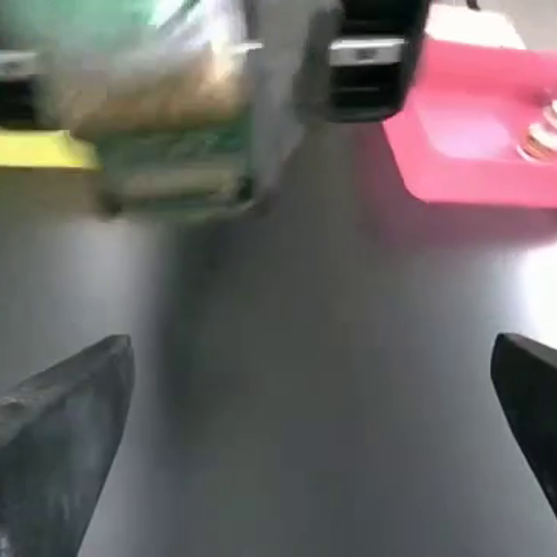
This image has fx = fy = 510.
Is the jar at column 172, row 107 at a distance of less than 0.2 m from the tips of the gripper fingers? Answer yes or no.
yes

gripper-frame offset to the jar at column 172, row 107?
left 0.035 m, up 0.051 m and forward 0.028 m

